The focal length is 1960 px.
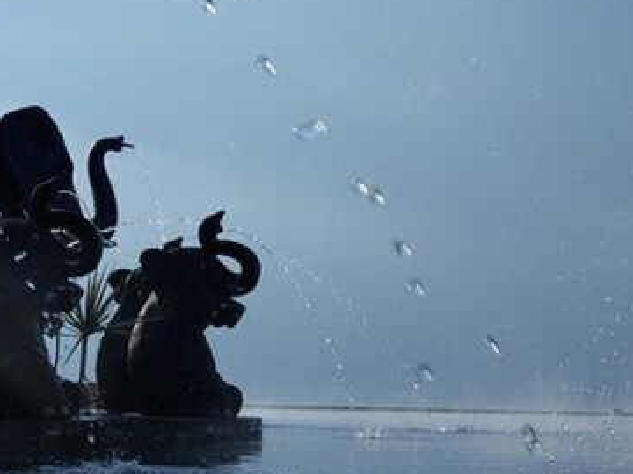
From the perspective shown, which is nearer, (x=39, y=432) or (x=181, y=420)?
(x=39, y=432)

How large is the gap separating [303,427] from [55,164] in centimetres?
1700

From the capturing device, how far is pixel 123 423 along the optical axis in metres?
16.9

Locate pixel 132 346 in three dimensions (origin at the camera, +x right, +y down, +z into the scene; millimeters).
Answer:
(-1863, 1114, 19879)

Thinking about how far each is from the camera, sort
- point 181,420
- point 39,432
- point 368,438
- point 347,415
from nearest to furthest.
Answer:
1. point 39,432
2. point 181,420
3. point 368,438
4. point 347,415

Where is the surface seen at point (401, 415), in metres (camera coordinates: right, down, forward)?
(2.49, 5.21, 57.48)

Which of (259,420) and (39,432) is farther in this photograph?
(259,420)

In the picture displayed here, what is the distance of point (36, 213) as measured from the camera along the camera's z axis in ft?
55.6

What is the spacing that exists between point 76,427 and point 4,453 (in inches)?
40.7

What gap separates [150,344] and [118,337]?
1.53 meters

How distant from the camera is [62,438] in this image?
15.8 m

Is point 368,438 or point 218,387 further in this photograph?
point 368,438

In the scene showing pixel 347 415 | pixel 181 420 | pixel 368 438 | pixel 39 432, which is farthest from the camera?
pixel 347 415

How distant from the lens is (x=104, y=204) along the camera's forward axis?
1868 centimetres

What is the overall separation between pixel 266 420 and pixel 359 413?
16.5m

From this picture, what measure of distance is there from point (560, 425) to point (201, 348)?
29578 millimetres

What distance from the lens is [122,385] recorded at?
20.4 metres

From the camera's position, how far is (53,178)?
17683 mm

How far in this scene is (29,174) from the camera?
18768mm

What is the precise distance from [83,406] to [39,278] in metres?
7.84

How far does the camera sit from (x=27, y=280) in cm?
1585

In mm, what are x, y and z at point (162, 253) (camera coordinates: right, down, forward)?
(-1548, 168, 19713)

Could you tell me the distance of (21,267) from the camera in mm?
15875
